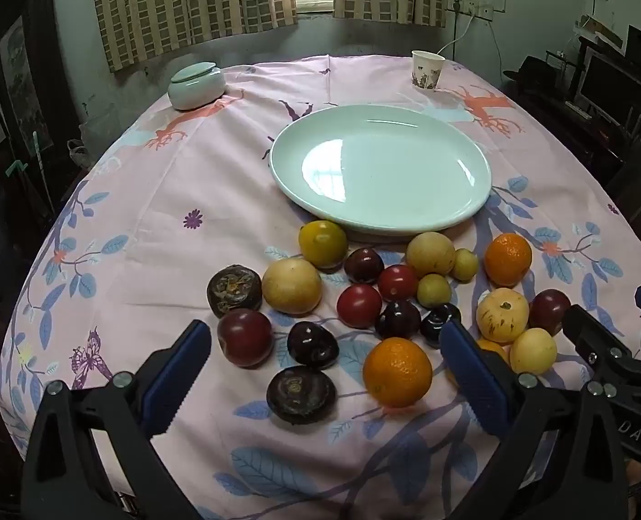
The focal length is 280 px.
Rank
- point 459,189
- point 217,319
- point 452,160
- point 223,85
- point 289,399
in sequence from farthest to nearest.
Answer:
point 223,85
point 452,160
point 459,189
point 217,319
point 289,399

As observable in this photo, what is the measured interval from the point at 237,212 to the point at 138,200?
162 millimetres

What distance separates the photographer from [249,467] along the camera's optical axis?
0.131 m

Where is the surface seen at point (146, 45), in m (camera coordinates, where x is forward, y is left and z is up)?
(0.765, 0.772, 0.915)

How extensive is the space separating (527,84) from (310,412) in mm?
1457

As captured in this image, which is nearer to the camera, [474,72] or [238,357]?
[238,357]

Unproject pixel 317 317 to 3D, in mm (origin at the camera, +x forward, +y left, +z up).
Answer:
(211, 3, -44)

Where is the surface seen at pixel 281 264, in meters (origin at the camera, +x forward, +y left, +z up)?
(0.208, 0.029, -0.003)

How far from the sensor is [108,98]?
0.969 metres

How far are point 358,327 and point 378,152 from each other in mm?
233

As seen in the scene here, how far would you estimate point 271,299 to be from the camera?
0.659 feet

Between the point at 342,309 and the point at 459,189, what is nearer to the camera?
the point at 342,309

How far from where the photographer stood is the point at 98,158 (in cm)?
85.6

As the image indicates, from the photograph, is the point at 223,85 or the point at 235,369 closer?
the point at 235,369

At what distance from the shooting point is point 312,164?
1.044 feet

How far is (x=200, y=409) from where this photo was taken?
0.529ft

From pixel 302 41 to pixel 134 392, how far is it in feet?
4.287

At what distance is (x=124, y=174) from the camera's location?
1.175ft

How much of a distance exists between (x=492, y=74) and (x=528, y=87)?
0.773 feet

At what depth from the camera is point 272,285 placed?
0.200m

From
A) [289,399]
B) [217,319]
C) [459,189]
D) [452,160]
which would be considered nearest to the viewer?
[289,399]

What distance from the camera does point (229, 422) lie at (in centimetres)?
15.4

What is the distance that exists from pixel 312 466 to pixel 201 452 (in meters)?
0.072
